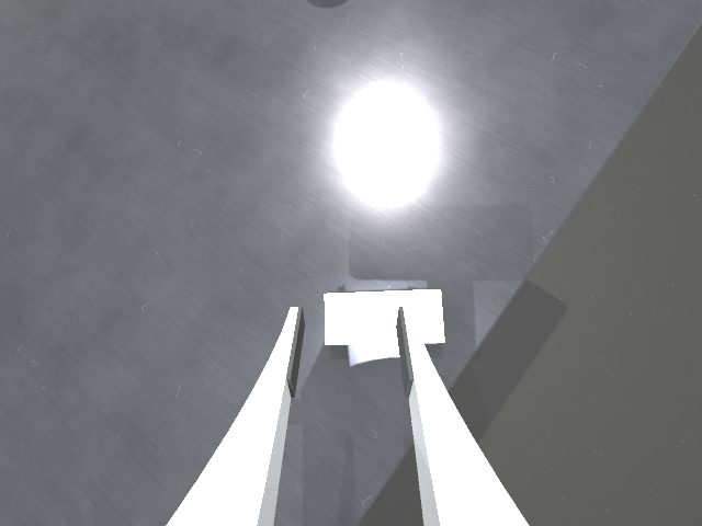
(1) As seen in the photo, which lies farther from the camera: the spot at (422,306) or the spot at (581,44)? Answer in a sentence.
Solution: I think the spot at (581,44).
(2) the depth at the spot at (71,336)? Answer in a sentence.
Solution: The spot at (71,336) sits about 28.7 centimetres away.
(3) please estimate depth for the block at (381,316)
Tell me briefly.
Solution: 23.3 centimetres.
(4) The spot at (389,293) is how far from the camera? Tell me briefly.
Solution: Roughly 23.5 centimetres.
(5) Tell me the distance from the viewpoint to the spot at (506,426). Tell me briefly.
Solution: Depth: 90.4 centimetres.
